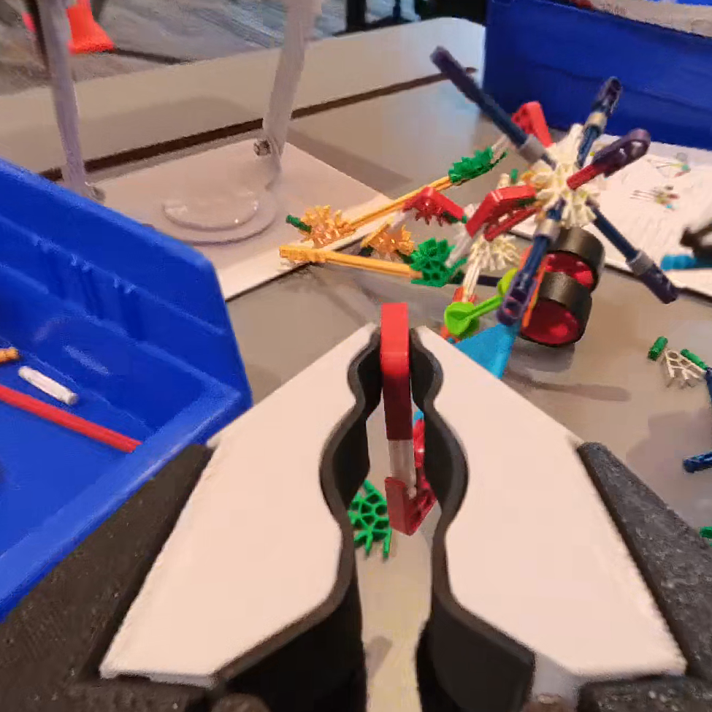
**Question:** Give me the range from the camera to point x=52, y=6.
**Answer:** 11.2 in

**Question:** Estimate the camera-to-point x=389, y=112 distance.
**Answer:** 23.1 in

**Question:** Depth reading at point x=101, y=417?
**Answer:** 11.1 in

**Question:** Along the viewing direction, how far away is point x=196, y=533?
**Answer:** 3.1 in

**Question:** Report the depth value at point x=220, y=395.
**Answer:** 8.9 in

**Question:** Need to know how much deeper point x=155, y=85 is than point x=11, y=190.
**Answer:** 14.1 in

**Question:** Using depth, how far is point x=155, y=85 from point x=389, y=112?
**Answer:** 8.9 in

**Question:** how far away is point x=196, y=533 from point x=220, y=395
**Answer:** 5.9 in

